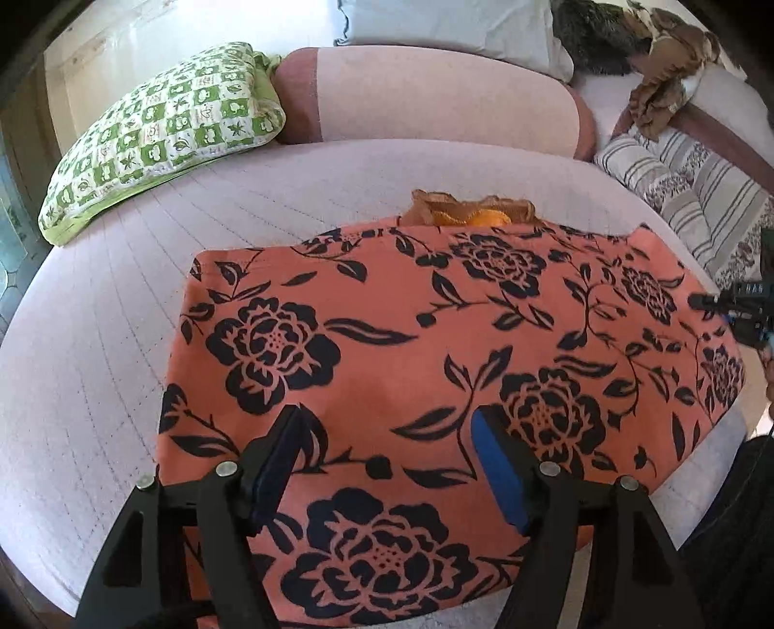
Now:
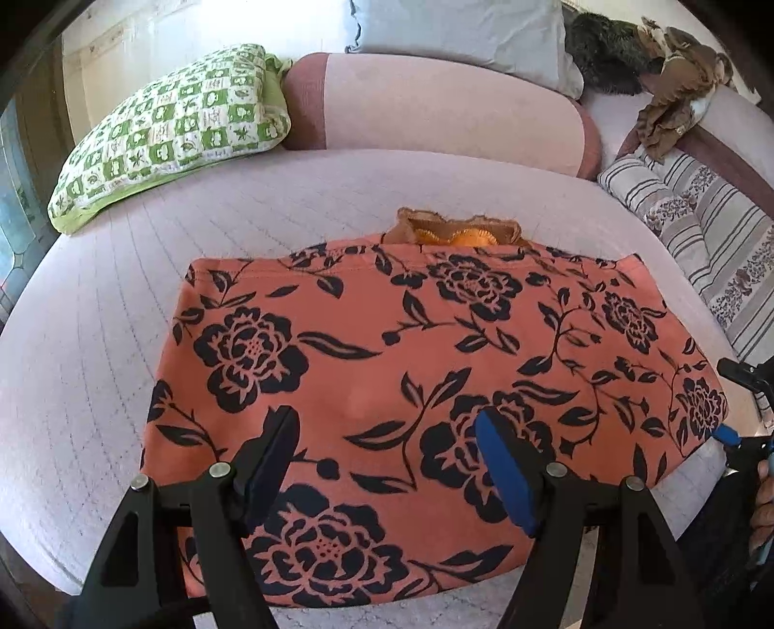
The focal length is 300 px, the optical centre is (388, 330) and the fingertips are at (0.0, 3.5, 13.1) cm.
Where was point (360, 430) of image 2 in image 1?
[408, 421]
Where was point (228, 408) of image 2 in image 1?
[251, 409]
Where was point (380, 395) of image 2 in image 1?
[424, 380]
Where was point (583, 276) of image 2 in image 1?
[599, 252]
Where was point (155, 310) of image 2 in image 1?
[157, 311]
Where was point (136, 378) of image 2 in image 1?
[141, 385]
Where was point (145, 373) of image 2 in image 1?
[152, 379]
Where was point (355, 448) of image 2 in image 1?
[404, 441]
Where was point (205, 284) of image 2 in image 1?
[213, 278]
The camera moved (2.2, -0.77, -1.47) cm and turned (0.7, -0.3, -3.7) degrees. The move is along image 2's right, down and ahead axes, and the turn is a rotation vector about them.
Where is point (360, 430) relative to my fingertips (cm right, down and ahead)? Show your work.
Same point in image 1: (408, 421)
Lens distortion: small
Corrected for the turn = (408, 421) rotated by (-0.7, 0.3, 3.7) degrees = (404, 426)
Disparity in x = 404 - 360 = 44 px
Pixels from centre = 404 - 388 = 16 px
Depth = (focal length * move right - pixels from centre * move ahead) / disparity = (300 * 2.2 - 16 * (-1.47)) / 44 = (660 - (-23.52)) / 44 = 683.52 / 44 = 15.5 cm
Right of the camera ~ -1.5 cm
Down from the camera ~ 5.4 cm
From the fingertips = (right, down, depth) - fingertips = (-1.5, 5.4, 15.5) - (0.0, 3.5, 13.1) = (-1.5, 1.9, 2.4) cm
If I closed now, would that point be between the fingertips? no
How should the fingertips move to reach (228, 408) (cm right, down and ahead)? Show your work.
Same point in image 1: (251, 409)
Lens distortion: too large to triangulate
Depth ~ 15.4 cm
Right of the camera ~ -9.4 cm
Down from the camera ~ 4.6 cm
From the fingertips = (right, down, depth) - fingertips = (-9.4, 4.6, 15.4) - (0.0, 3.5, 13.1) = (-9.4, 1.1, 2.3) cm
If I closed now, would that point be between the fingertips? no
